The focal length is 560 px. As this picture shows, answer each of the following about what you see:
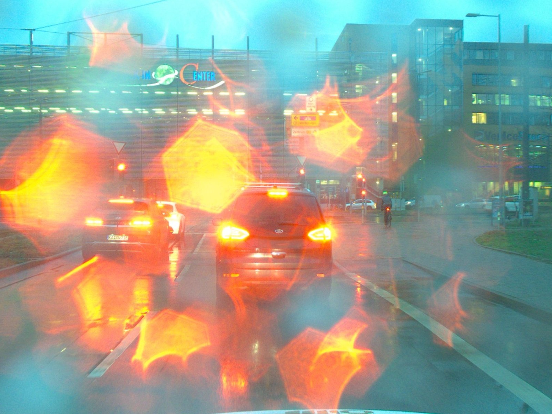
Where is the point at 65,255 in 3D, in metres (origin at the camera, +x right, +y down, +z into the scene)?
(-5.69, 1.24, 15.32)

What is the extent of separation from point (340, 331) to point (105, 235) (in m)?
7.98

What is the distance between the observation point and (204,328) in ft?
26.0

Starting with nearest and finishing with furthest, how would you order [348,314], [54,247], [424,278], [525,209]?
1. [348,314]
2. [424,278]
3. [54,247]
4. [525,209]

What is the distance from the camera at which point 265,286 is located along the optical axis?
26.3 feet

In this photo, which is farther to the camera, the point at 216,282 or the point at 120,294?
the point at 120,294

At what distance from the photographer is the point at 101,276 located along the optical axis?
14.0 metres

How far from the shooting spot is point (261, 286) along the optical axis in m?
8.03

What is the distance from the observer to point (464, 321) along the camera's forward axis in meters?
7.27

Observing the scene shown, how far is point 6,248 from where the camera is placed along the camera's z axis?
1687 cm

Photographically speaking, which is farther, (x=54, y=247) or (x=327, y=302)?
(x=54, y=247)

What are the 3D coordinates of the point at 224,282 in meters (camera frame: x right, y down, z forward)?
(-0.73, 1.04, 8.05)

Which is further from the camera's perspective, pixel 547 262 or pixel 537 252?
pixel 537 252

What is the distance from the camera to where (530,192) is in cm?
2999

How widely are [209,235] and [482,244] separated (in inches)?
430

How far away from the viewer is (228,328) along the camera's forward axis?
312 inches

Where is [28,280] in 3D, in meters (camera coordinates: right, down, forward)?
(-4.73, 1.34, 10.87)

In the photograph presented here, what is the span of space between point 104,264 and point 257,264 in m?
7.10

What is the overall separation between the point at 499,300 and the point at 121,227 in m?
9.08

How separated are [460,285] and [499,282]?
83cm

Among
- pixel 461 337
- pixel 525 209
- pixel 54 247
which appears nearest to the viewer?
pixel 461 337

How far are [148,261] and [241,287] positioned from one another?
674cm

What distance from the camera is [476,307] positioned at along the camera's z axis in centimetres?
823
